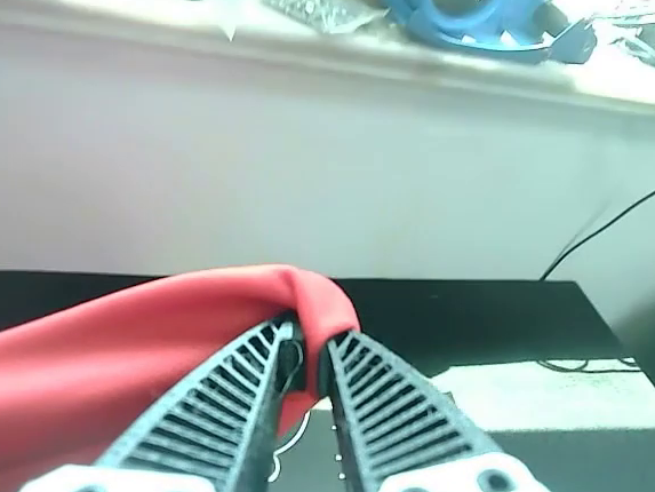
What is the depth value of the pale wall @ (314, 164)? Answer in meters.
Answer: 0.469 meters
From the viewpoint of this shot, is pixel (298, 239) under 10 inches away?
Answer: no
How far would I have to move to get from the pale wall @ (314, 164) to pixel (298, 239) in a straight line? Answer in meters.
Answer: 0.088 meters
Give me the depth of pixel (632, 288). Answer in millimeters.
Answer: 676 millimeters
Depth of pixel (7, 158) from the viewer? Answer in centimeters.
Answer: 42.0 centimeters
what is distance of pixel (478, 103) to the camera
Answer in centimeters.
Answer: 45.1 centimeters
